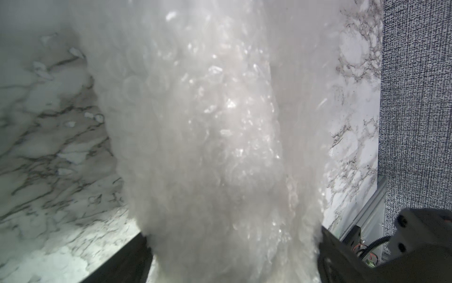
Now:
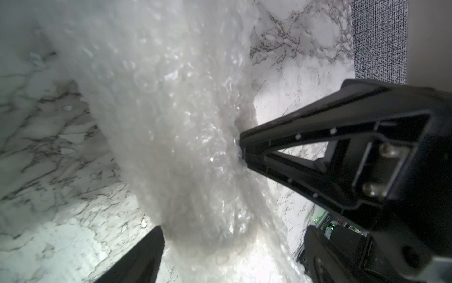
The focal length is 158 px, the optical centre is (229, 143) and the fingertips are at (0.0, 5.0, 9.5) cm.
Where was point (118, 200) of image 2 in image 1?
[117, 226]
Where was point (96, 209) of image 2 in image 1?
[91, 236]
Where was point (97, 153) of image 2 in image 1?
[98, 175]
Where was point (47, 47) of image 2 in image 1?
[56, 55]
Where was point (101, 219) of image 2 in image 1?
[96, 247]
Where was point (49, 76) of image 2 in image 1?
[53, 88]
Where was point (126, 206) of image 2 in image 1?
[124, 233]
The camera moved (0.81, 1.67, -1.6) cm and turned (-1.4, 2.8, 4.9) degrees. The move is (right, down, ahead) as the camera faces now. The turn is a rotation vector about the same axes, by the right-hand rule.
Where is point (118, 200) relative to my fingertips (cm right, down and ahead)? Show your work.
Same point in image 1: (117, 226)
Lens distortion: small
With the camera's turn undone = (117, 226) rotated by (1.4, -2.8, -4.9) degrees = (114, 234)
Parallax in y = 234 - 200 = 34 px
Pixels from centre = 234 - 143 = 91 px
Depth = (focal length * move down - pixels from centre * move ahead) / parallax = (158 * 1.67 - 91 * (-1.6)) / 34 = (263.86 - (-145.6)) / 34 = 409.46 / 34 = 12.0 cm
Right of the camera ≈ -8.4 cm
Down from the camera ≈ 4.1 cm
Offset = (right, down, depth) - fingertips = (-8.4, 4.1, 12.0) - (0.0, 5.0, 9.5) = (-8.4, -0.9, 2.5) cm
Between the fingers? no
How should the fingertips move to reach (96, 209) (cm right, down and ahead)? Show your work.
Same point in image 1: (91, 236)
Lens distortion: small
With the camera's turn undone = (91, 236) rotated by (1.4, -2.8, -4.9) degrees = (88, 247)
Parallax in y = 247 - 209 = 38 px
Pixels from centre = 247 - 143 = 104 px
Depth = (focal length * move down - pixels from centre * move ahead) / parallax = (158 * 1.67 - 104 * (-1.6)) / 38 = (263.86 - (-166.4)) / 38 = 430.26 / 38 = 11.3 cm
Right of the camera ≈ -9.6 cm
Down from the camera ≈ 4.4 cm
Offset = (right, down, depth) - fingertips = (-9.6, 4.4, 11.3) - (0.0, 5.0, 9.5) = (-9.6, -0.6, 1.8) cm
Between the fingers? no
